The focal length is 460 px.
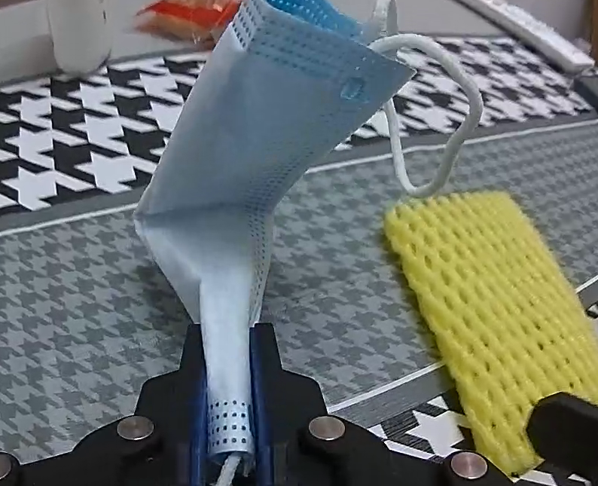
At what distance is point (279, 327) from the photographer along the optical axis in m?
0.157

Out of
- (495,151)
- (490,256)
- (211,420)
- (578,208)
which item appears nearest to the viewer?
(211,420)

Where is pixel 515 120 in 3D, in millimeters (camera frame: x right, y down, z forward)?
(145, -77, 276)

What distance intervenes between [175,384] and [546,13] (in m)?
2.156

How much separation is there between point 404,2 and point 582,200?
26.9cm

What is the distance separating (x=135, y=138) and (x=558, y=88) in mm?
332

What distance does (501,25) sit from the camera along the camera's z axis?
15.72 inches

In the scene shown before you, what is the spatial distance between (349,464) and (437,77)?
28.4 centimetres

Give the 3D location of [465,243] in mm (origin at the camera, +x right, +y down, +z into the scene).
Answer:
(67, 1, 179)

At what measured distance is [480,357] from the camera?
14.7 cm

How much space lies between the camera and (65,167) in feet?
0.628

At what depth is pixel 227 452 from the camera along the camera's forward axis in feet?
0.313

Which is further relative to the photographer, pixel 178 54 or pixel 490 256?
pixel 178 54

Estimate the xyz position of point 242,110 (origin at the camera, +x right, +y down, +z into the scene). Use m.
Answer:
(-0.012, -0.030, 0.101)

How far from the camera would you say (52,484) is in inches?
2.46

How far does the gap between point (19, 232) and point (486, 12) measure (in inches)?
17.93

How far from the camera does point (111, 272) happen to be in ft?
0.524

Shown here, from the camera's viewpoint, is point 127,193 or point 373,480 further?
point 127,193

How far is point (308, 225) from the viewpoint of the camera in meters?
0.189

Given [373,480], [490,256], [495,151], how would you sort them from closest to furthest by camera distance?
[373,480] < [490,256] < [495,151]

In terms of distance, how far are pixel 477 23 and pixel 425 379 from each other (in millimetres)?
378

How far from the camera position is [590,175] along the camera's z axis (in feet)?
0.826

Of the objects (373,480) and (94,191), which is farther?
(94,191)
